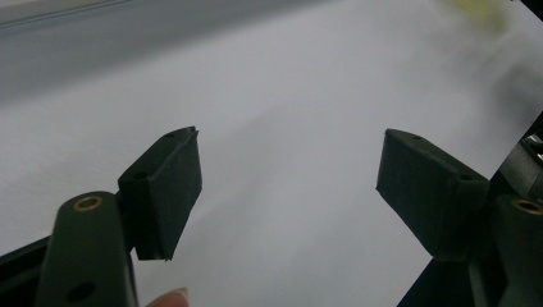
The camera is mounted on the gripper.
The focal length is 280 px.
- Along the viewing direction, how far away is pixel 474,72? Roughly is fine. Reply in plain English.
- It's 31 cm away.
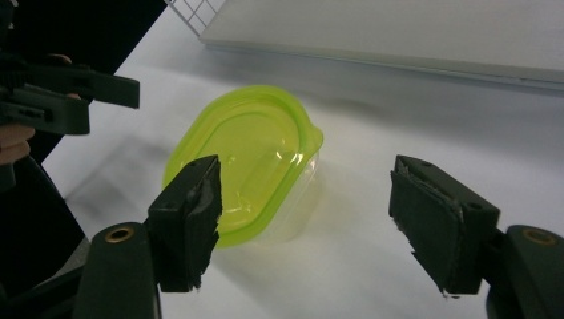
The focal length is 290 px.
- Along the viewing direction, how far away is pixel 542,101? Roughly is fine. Reply in plain English.
- It's 16 cm away.
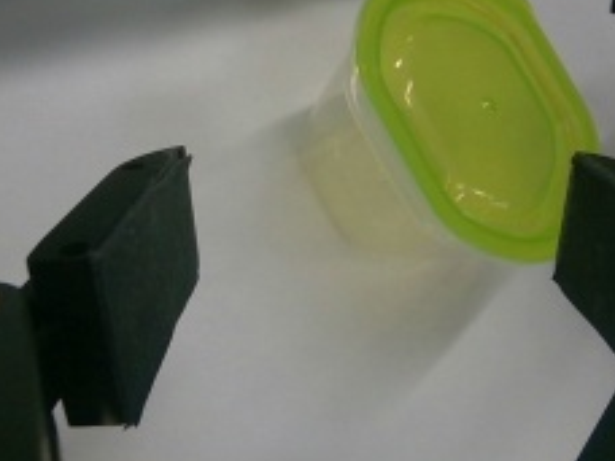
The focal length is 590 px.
- Along the viewing direction, how far away is pixel 435,429? Roughly is fine. Reply in plain English.
- It's 21 cm away.
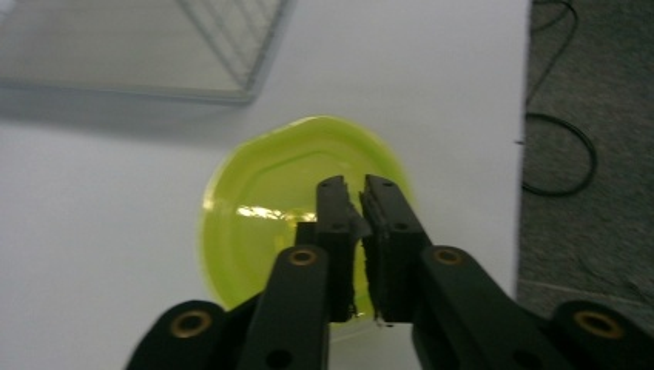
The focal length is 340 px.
- Along the viewing direction, how far away is pixel 201,16? Roughly is fine. Reply in plain English.
- It's 32 cm away.
